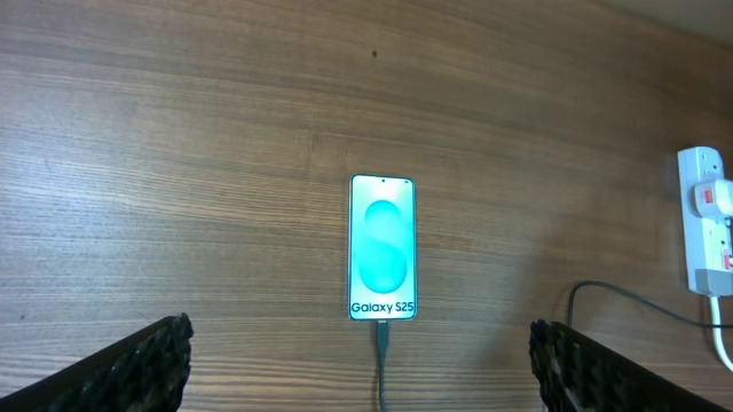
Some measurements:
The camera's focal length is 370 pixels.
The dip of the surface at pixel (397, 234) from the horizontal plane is 1 deg.
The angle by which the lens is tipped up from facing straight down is 20 deg.
